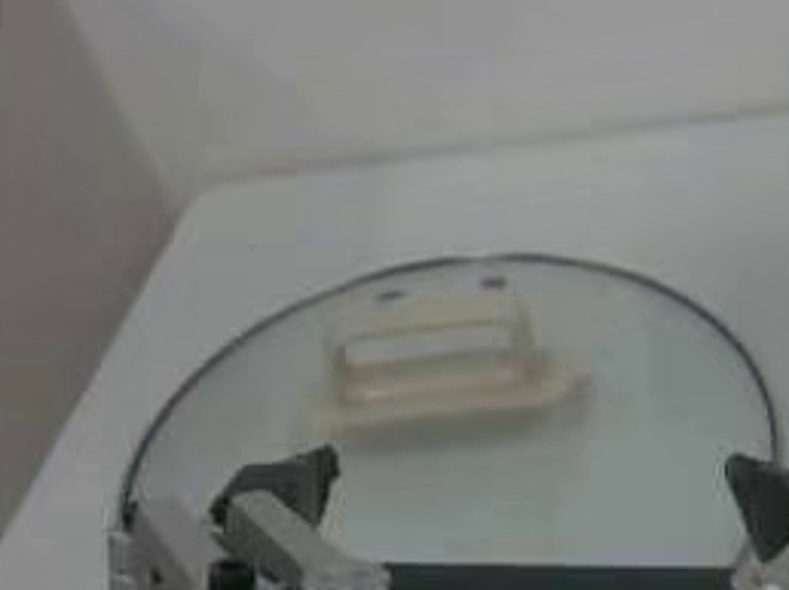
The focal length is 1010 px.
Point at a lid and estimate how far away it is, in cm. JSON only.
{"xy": [530, 398], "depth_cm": 40.5}
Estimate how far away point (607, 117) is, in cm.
66.8
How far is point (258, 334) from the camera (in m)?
0.519
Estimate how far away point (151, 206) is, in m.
0.710
